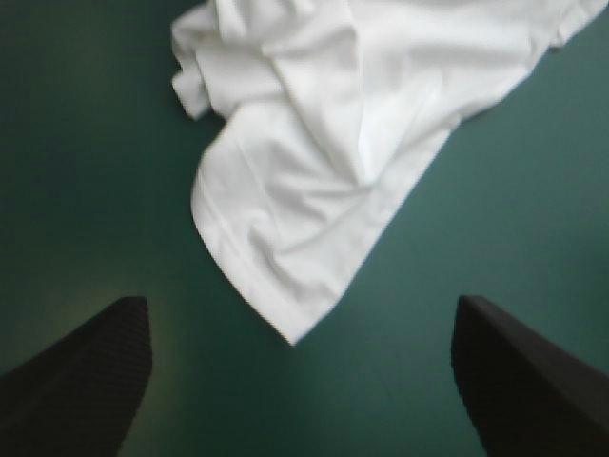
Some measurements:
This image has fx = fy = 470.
With respect to the gripper tips, the lateral displacement of the white T-shirt @ (341, 95) is 3.2 centimetres right.
To line the gripper up with the white T-shirt @ (341, 95) in its own frame, it must move 2.2 centimetres up.
Moving straight along its axis, the tool tip reaches the level of the white T-shirt @ (341, 95) after 27.1 centimetres.
